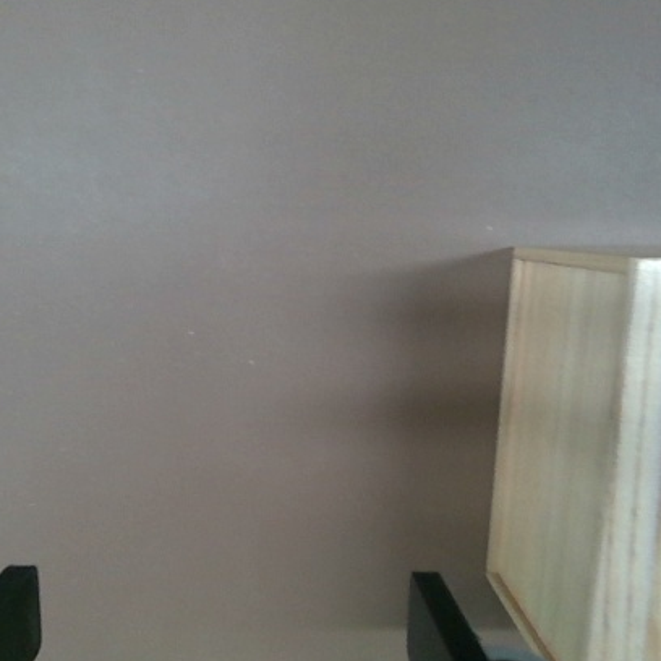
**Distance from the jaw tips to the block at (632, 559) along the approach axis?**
26.3 centimetres

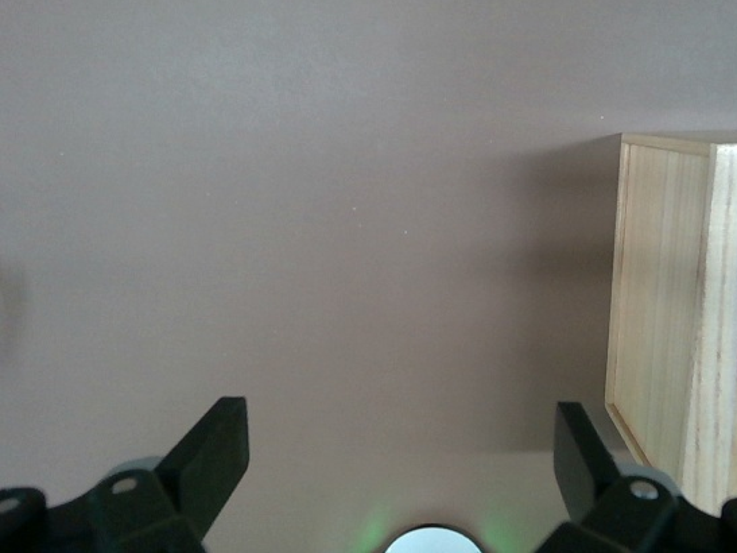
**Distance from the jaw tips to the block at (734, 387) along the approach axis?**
26.2 centimetres

